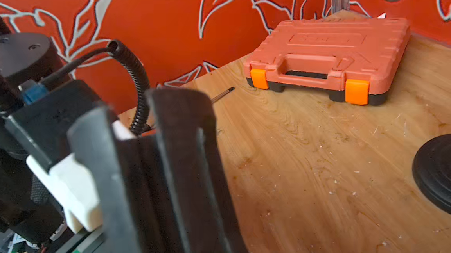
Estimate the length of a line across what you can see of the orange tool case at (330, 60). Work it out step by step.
Real size ~ 27.2 cm
Opposite edges: (246, 58), (399, 62)
Size in pixels = sqrt((399 - 246)**2 + (62 - 58)**2) = 153 px
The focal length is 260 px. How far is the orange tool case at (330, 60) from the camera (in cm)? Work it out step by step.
Depth = focal length * real size / size in pixels = 260 * 27.2 / 153 = 46.2 cm
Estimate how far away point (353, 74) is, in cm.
41.8
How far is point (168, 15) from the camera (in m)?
0.63
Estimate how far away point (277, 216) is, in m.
0.34
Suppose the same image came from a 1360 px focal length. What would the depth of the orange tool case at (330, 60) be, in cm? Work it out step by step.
Depth = focal length * real size / size in pixels = 1360 * 27.2 / 153 = 241.8 cm
